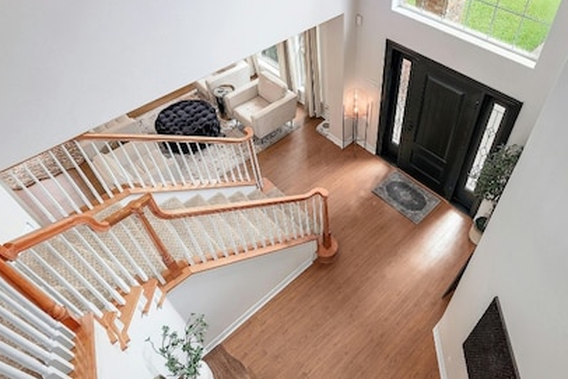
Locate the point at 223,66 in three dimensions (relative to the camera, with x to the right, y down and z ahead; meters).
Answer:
(-0.57, -1.21, 3.83)

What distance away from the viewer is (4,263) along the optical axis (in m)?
1.70

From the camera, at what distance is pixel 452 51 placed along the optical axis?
3758mm

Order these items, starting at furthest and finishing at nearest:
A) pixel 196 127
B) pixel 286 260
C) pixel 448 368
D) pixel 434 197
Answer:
pixel 196 127 → pixel 434 197 → pixel 286 260 → pixel 448 368

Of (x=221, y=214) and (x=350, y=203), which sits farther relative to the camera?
(x=350, y=203)

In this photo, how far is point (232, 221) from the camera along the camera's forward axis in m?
4.22

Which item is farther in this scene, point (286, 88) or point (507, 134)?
point (286, 88)

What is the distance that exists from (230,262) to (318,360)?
1.37 metres

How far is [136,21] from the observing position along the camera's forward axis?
3130 millimetres

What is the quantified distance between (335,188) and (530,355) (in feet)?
11.9

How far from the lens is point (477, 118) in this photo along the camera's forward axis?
4.01 m

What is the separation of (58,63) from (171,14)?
892mm

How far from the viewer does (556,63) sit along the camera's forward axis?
2963 mm

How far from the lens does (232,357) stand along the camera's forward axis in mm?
3903

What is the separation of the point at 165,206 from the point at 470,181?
356cm

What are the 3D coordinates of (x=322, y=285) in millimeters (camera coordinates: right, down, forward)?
(461, 1057, 4477)

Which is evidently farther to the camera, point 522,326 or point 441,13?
point 441,13

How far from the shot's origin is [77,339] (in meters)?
2.10

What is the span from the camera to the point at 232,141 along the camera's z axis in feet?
15.3

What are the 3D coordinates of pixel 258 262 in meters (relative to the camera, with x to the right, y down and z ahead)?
(-0.21, 0.68, 3.92)

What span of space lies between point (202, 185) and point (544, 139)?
3.50 m

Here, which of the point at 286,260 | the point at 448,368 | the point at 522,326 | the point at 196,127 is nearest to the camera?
the point at 522,326

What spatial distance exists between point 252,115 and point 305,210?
219 cm
